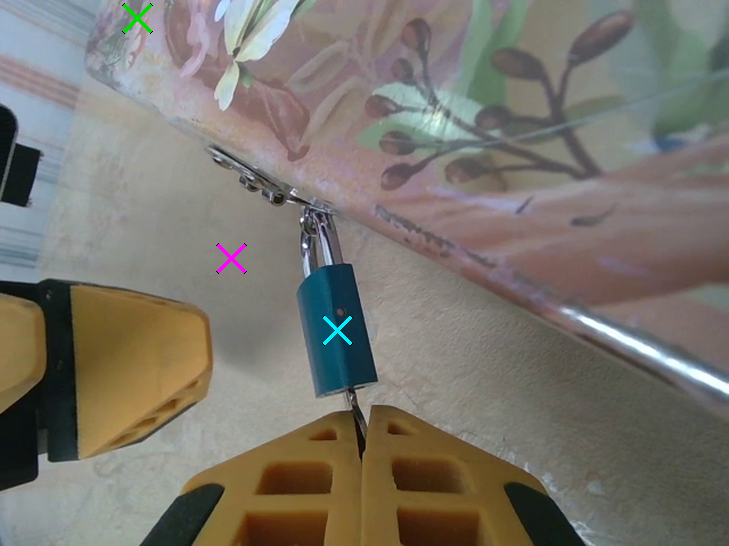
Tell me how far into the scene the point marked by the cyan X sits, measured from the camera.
approximately 3.5 inches
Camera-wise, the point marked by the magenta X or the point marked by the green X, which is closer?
the point marked by the green X
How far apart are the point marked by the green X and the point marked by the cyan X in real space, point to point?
approximately 4.2 inches
